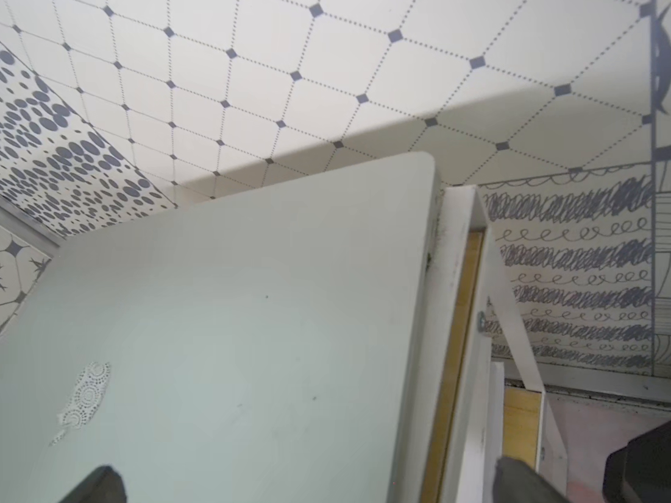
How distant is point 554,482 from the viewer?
15.44 inches

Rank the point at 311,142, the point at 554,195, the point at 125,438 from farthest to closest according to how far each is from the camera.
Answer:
1. the point at 311,142
2. the point at 554,195
3. the point at 125,438

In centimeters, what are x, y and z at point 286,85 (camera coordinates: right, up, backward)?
(-3.3, 10.1, -26.7)

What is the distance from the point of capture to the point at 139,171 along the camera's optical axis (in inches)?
16.44

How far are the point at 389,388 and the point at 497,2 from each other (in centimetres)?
17.0

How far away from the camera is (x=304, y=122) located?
0.947 ft

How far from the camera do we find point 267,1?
0.224m

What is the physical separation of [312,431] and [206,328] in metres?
0.080

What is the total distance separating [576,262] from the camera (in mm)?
318

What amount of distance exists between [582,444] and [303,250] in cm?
37.0

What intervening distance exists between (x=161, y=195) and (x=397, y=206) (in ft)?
1.180

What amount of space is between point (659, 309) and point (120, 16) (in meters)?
0.438

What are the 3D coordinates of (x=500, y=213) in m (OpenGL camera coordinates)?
(0.115, 0.025, -0.301)

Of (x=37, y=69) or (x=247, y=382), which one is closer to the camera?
(x=247, y=382)

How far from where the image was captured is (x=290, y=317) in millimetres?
164

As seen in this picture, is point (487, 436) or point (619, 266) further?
point (619, 266)

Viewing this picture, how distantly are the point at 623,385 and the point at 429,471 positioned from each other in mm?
383

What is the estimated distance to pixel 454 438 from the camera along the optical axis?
0.442 feet

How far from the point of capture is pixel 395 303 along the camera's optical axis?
0.464 ft

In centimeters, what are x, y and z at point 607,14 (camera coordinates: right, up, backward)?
(11.6, 9.5, -18.5)

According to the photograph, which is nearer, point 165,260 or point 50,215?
point 165,260

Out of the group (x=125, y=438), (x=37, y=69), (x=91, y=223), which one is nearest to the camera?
(x=125, y=438)

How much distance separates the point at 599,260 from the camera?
309 mm
